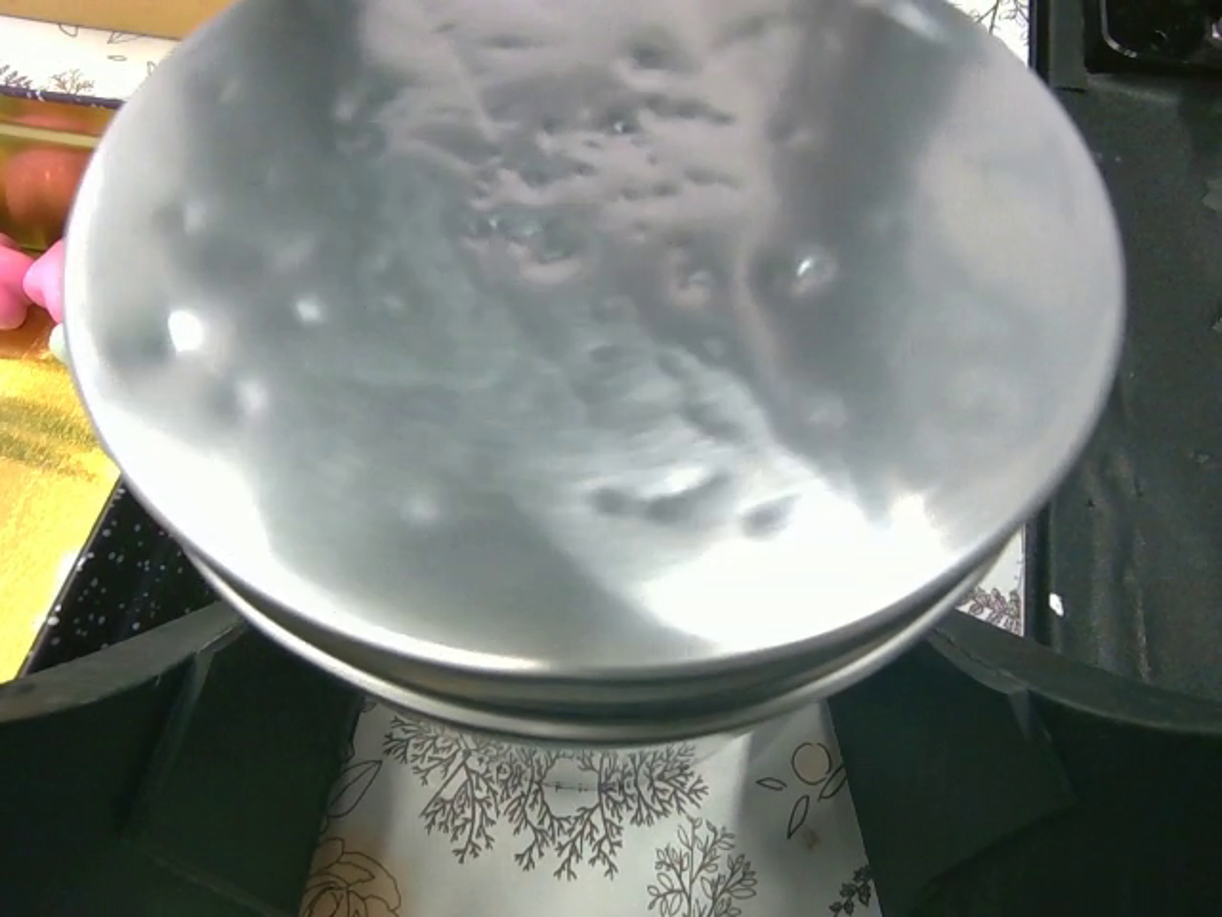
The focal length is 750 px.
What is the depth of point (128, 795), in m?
0.070
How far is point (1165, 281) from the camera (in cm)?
19.0
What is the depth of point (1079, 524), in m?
0.161
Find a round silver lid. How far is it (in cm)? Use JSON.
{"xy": [575, 339], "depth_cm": 5.7}
